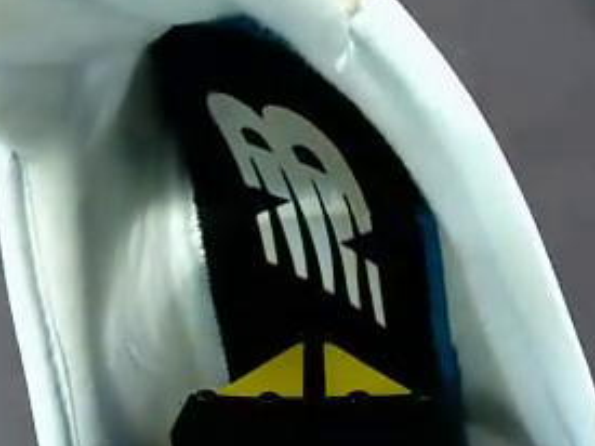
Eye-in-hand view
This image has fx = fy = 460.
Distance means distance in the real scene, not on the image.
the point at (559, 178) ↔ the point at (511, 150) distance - 1.8 cm
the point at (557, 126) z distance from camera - 12.6 cm
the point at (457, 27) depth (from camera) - 13.4 cm
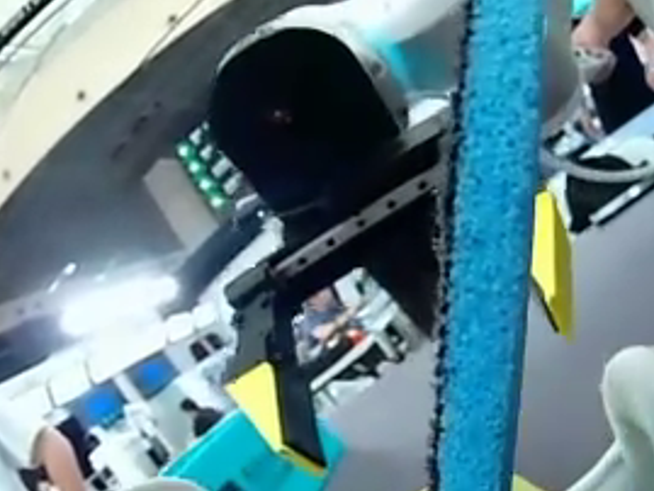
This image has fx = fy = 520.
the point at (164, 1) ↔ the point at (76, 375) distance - 443.8 cm
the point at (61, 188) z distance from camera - 617.0 cm
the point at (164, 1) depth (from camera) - 533.7 cm
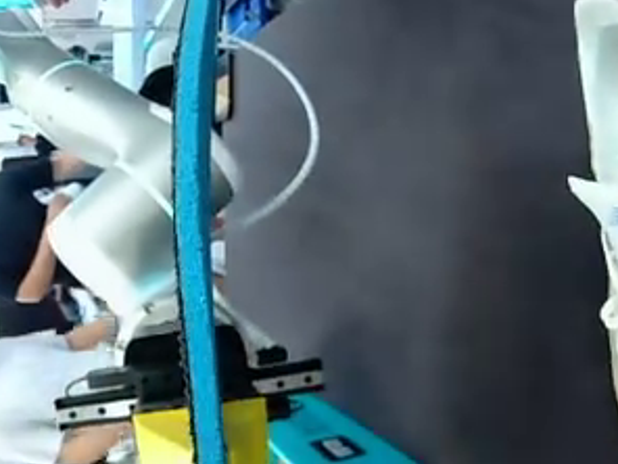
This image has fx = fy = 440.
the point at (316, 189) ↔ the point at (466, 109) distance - 29.7 cm
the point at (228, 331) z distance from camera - 23.4 cm
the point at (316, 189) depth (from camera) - 67.7 cm
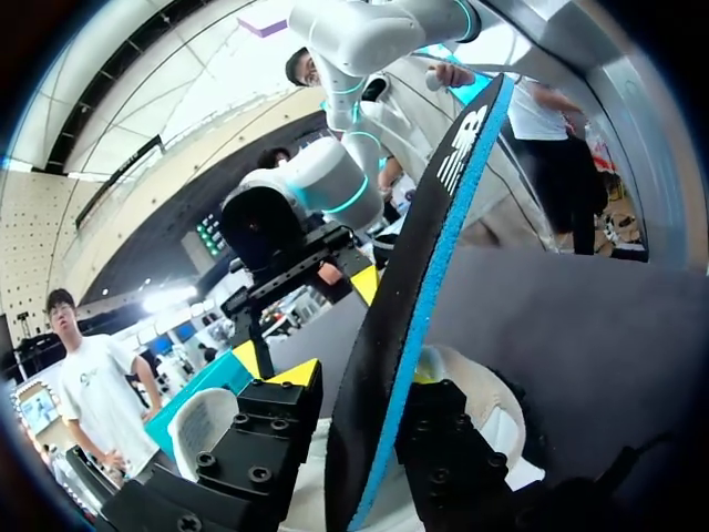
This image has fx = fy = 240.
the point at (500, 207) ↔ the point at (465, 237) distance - 16.6 cm
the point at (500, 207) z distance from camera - 64.4 cm
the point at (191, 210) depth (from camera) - 504.9 cm
